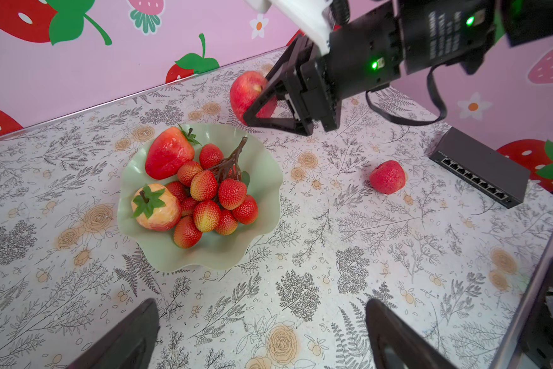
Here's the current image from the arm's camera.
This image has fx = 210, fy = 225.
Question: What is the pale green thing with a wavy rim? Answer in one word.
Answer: Bowl

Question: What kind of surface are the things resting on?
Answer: A table with a floral-patterned cover

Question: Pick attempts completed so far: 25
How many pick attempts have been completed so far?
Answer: 25 pick attempts

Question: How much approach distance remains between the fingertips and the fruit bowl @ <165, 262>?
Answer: 5.2 inches.

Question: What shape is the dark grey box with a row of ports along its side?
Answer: It is a flat rectangular box.

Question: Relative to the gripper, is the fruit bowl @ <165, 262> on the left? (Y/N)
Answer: Y.

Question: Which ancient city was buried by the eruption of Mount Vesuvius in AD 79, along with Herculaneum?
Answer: Pompeii

